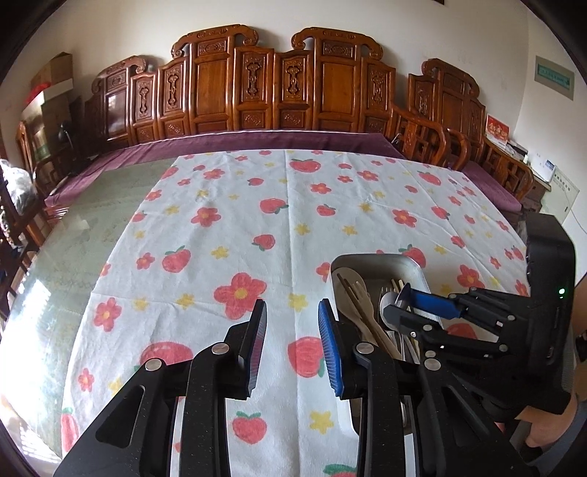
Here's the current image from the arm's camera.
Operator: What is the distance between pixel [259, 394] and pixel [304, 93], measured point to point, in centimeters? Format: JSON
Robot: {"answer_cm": 129.2}
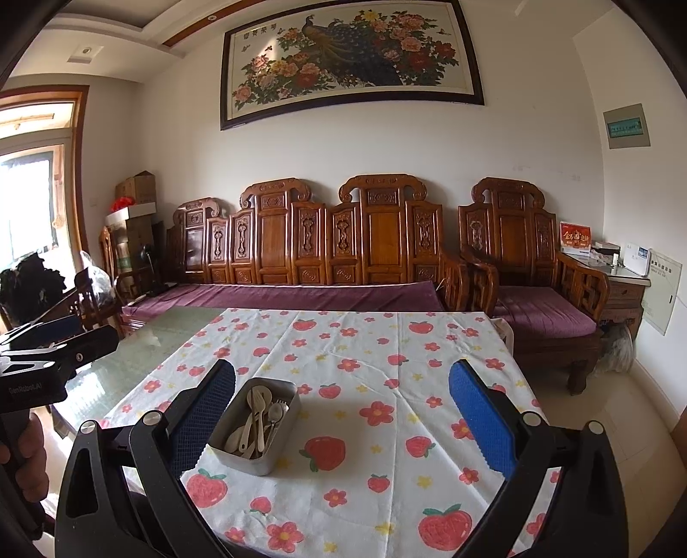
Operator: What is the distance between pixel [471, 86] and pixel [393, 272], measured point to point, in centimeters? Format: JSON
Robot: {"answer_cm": 133.1}
